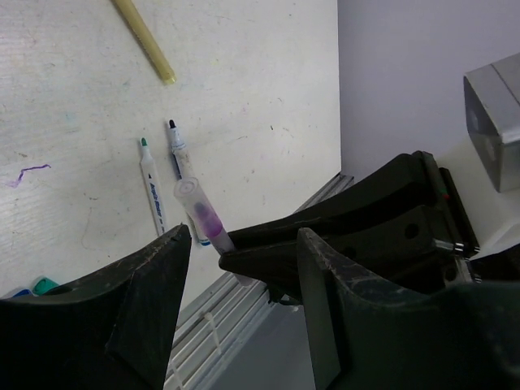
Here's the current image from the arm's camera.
Looking down the gripper's axis, the fingertips are behind the white pen at (149,168) by 4.5 inches.
Measured against the claw, the white pen at (149,168) lies left.
